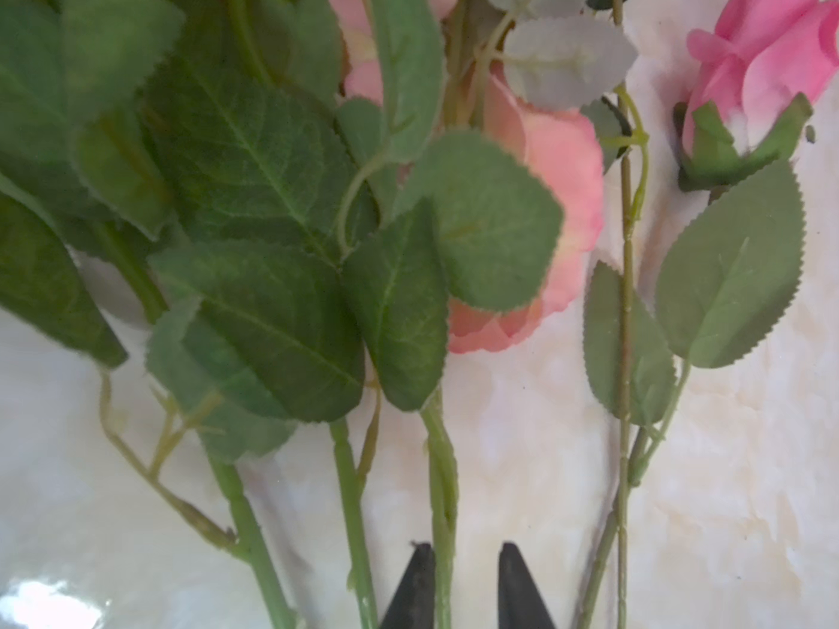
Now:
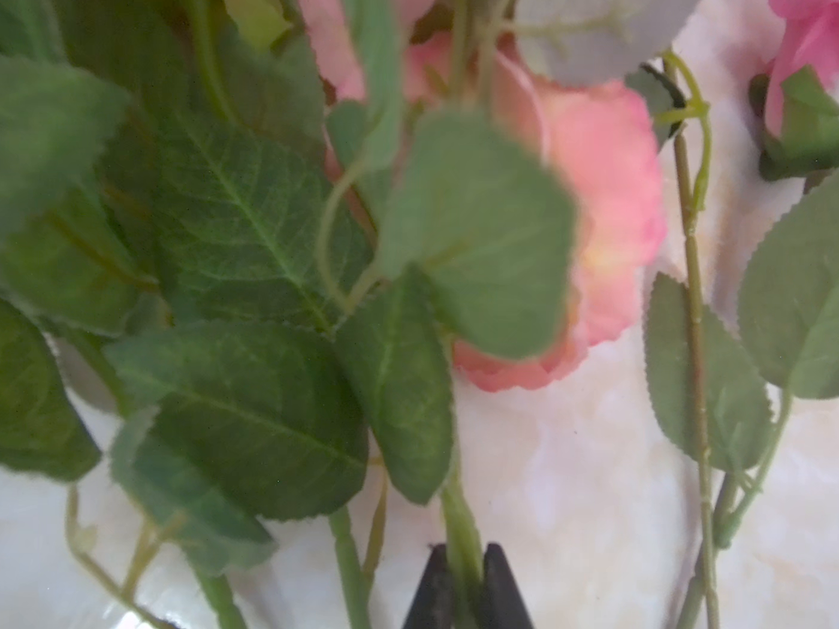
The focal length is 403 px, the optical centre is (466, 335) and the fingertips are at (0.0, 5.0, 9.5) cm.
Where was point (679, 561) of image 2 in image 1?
[600, 503]
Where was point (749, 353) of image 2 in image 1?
[662, 330]
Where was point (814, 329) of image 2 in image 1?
[709, 313]
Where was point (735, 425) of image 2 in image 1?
[648, 387]
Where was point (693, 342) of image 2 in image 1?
[623, 326]
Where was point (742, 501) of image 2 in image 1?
[650, 448]
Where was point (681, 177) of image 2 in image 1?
[625, 190]
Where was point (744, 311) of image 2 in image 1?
[659, 296]
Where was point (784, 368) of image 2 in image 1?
[686, 342]
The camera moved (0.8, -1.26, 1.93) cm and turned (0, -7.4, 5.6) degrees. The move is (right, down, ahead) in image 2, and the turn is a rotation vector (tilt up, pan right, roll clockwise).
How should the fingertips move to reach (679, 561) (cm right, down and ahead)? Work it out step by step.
In image 1: (600, 503)
Lens distortion: small
Without the rotation = (600, 503) rotated by (0, 7.4, -5.6) degrees = (678, 495)
Parallax in y = 495 − 561 = -66 px
Pixels from centre = 495 − 335 = 160 px
Depth = (focal length × move down − pixels from centre × move ahead) ÷ parallax = (403 × (-1.26) − 160 × 1.93) ÷ (-66) = (-507.78 − 308.8) ÷ (-66) = -816.58 ÷ (-66) = 12.4 cm
Right of the camera ≈ 6.6 cm
Down from the camera ≈ 6.5 cm
Offset = (right, down, depth) − fingertips = (6.6, 6.5, 12.4) − (0.0, 5.0, 9.5) = (6.6, 1.5, 2.9) cm
If I closed now, would that point be between the fingertips? no
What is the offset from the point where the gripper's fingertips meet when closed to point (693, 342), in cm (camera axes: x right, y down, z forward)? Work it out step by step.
In image 1: (623, 326)
Lens distortion: small
Without the rotation = (623, 326) rotated by (0, 7.4, -5.6) degrees = (685, 307)
Parallax in y = 307 − 342 = -35 px
Pixels from centre = 307 − 335 = -28 px
Depth = (focal length × move down − pixels from centre × move ahead) ÷ parallax = (403 × (-1.26) − (-28) × 1.93) ÷ (-35) = (-507.78 − (-54.04)) ÷ (-35) = -453.74 ÷ (-35) = 13.0 cm
Right of the camera = (x − centre x) × depth ÷ focal length = (693 − 466) × 13.0 ÷ 403 = 7.3 cm
Down from the camera = (y − centre y) × depth ÷ focal length = (342 − 335) × 13.0 ÷ 403 = 0.2 cm
Offset = (right, down, depth) − fingertips = (7.3, 0.2, 13.0) − (0.0, 5.0, 9.5) = (7.3, -4.8, 3.5) cm
If I closed now, would that point be between the fingertips? no
